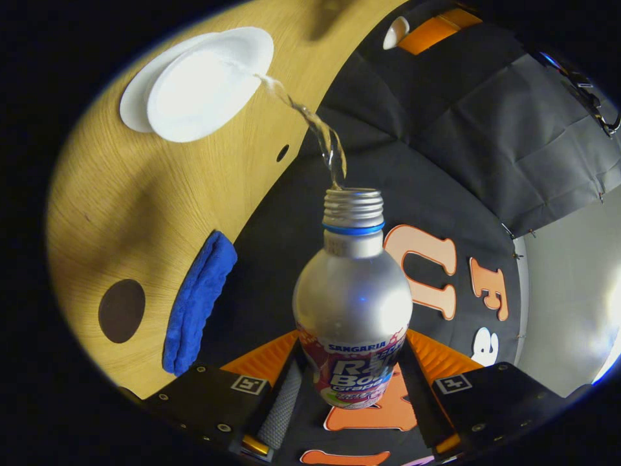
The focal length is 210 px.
how far between the spot at 392,164 and the spot at 376,110
Answer in cm. Roughly 26.9 centimetres
how far between the spot at 438,358 and the spot at 367,232
Answer in cm. Roughly 8.6 centimetres
how far between the spot at 277,306 and the spot at 195,233
Answer in cm. Roughly 22.2 centimetres
Please report the distance between the lens and the spot at 367,232. Answer in cm. Roughly 8.2 centimetres
How far is the spot at 376,110 from me, looking through this camera, in cm? Roughly 62.6 centimetres
How far into the scene is the spot at 438,358, counting from the camera, in cm? Roughly 7.4 centimetres
How much deeper does the spot at 486,251 sit in the image than the spot at 277,306, in cm? Roughly 23.7 centimetres
